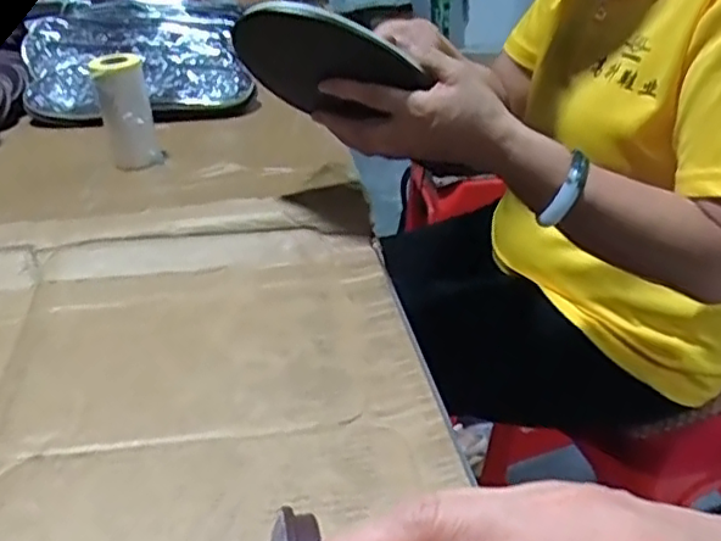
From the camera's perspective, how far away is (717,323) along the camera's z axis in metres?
0.705

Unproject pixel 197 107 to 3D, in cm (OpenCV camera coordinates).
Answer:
(-19.3, -19.3, 85.1)

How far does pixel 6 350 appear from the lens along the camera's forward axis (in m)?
0.505

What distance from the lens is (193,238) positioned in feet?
2.010

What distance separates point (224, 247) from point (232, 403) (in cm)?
19.1

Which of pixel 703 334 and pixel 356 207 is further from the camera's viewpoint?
pixel 703 334

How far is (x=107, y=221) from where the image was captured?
0.619 m

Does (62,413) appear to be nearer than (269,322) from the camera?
Yes

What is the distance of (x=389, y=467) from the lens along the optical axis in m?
0.408

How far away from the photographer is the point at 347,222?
63.9 centimetres

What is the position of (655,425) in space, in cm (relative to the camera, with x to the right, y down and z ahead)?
(32.0, 16.8, 77.5)

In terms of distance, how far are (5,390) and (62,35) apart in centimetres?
62.6

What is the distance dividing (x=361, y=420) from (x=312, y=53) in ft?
0.942

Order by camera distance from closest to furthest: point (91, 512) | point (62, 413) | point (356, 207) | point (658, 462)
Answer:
point (91, 512) → point (62, 413) → point (356, 207) → point (658, 462)

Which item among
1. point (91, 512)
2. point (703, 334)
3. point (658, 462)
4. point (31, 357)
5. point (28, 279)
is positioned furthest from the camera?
point (658, 462)

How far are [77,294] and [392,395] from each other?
0.878 feet

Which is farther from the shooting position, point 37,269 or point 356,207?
point 356,207

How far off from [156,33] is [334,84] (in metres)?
0.485

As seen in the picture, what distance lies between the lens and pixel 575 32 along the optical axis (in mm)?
756

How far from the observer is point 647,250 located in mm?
592

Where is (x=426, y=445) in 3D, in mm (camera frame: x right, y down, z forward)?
(39, 102, 420)

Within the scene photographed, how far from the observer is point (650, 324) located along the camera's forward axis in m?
0.710

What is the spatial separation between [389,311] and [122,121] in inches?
13.94
